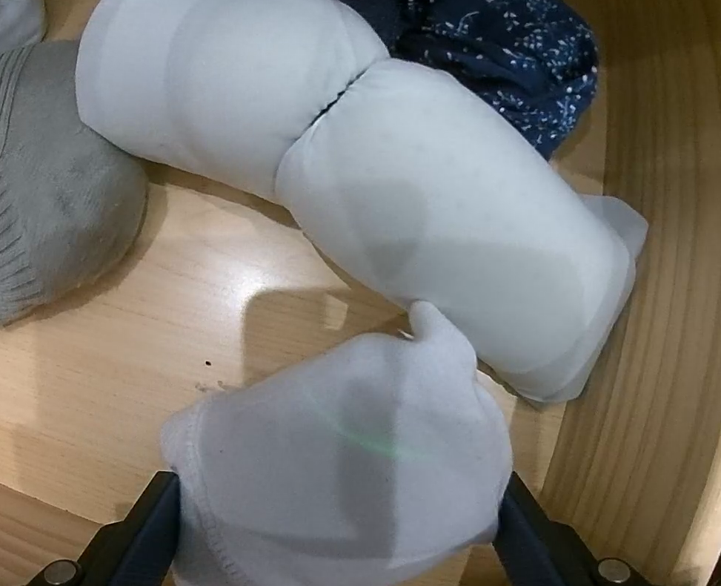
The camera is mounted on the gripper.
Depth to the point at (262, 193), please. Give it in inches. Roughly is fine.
Around 5 inches.
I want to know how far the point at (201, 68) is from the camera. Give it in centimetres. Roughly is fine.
I'd say 9 centimetres.
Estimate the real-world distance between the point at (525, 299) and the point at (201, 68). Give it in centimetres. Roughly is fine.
Straight line: 10 centimetres.
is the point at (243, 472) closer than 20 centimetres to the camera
yes
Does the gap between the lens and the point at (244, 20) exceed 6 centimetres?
yes
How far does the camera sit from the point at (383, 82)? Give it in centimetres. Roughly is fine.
Its depth is about 10 centimetres.
